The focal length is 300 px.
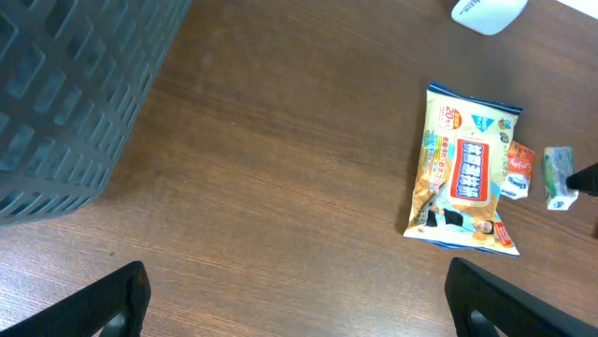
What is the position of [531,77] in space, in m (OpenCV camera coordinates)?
(0.386, -0.153, 0.500)

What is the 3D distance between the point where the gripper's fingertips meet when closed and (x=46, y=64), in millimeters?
175

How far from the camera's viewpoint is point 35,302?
0.303 meters

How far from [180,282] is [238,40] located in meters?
0.309

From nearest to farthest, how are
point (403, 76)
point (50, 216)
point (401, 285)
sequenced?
point (50, 216) → point (401, 285) → point (403, 76)

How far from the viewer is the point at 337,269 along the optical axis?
14.67 inches

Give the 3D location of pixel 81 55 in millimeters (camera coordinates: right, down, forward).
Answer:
(-135, -70, 186)

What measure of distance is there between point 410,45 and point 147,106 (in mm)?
384

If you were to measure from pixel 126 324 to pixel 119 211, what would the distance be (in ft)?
0.964

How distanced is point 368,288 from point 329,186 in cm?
13.5

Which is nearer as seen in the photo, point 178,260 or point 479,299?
point 479,299

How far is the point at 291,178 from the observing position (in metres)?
0.383

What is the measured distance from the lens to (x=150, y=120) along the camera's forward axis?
36.1 cm

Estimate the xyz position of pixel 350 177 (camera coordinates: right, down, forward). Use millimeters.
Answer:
(68, 11, 399)

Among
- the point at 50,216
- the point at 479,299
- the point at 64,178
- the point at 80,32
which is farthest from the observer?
the point at 50,216

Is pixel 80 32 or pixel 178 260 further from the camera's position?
pixel 178 260

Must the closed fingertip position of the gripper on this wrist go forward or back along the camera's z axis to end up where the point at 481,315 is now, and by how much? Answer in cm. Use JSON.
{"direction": "back", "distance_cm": 1.7}

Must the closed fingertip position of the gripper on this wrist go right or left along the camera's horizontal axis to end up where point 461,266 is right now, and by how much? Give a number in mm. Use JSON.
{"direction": "right", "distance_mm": 49}

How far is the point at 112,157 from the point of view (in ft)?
0.992

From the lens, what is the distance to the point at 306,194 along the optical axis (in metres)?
0.383

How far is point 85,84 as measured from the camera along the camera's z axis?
201 millimetres

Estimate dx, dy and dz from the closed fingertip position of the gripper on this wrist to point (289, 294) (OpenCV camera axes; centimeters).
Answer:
(-1.1, 11.3, 26.0)

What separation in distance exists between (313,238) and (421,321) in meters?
0.176

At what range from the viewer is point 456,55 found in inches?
18.75

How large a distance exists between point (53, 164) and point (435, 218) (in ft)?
1.276

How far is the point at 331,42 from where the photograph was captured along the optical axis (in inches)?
17.08

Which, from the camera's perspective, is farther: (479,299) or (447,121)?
(447,121)
